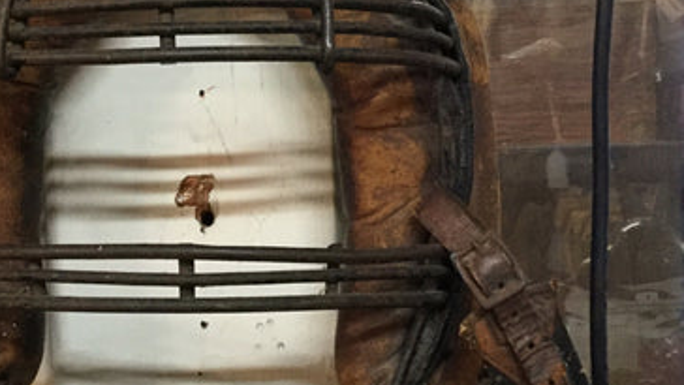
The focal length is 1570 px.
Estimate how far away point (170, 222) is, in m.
0.65
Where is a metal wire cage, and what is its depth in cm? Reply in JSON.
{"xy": [162, 23], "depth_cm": 53.5}
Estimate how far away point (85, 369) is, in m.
0.65
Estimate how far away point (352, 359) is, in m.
0.58
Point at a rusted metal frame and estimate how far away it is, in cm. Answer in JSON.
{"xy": [186, 57], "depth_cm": 52.0}
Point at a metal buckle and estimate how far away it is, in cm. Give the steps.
Position in the image: (489, 271)
Edge pixels: (470, 245), (510, 297)
Size in pixels = √((510 − 470)² + (297 − 245)²) = 66 px
True size ≈ 2.3 cm
Depth = focal length × true size / size in pixels = 1570 × 2.3 / 66 = 54.7 cm
